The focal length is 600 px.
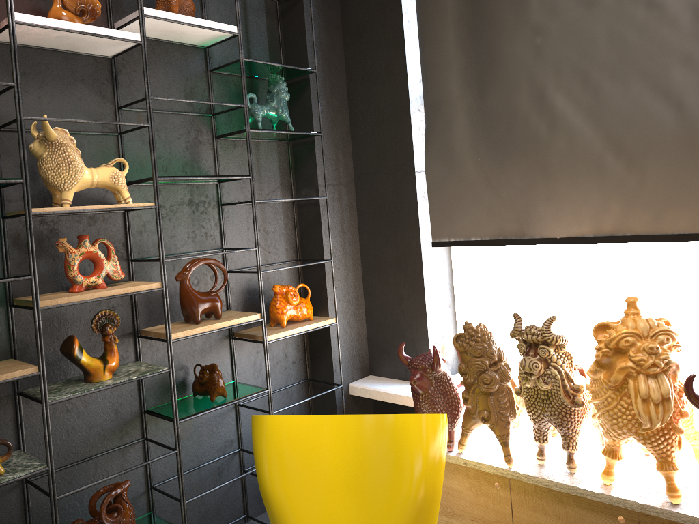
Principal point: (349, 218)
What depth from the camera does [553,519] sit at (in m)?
2.15

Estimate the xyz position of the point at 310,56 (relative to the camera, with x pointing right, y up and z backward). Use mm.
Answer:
(-214, 883, -3291)

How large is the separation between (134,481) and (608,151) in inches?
97.3

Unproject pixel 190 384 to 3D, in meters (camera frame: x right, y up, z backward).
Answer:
(-0.75, -0.78, -2.85)

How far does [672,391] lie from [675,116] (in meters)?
1.10

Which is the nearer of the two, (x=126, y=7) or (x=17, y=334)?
(x=17, y=334)

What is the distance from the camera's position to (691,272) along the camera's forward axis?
2616mm

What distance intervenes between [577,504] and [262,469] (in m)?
1.10

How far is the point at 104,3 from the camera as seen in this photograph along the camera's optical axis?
2633 millimetres

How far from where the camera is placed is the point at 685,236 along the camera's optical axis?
7.75ft

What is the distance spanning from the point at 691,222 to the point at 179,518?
255 cm

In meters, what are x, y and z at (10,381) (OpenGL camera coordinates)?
(-1.14, -0.55, -2.04)

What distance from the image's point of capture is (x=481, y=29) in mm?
2880

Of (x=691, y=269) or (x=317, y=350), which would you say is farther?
(x=317, y=350)

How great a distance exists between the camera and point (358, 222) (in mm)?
3504

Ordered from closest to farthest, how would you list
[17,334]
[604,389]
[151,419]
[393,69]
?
[604,389] < [17,334] < [151,419] < [393,69]

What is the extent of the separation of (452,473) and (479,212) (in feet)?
3.95

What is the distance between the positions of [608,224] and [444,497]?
4.34 ft

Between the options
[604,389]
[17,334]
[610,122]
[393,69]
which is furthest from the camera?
[393,69]

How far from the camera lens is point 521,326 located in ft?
7.08

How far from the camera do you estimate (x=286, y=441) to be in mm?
1915

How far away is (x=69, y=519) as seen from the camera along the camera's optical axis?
2.42 metres

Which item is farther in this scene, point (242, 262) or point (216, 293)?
point (242, 262)
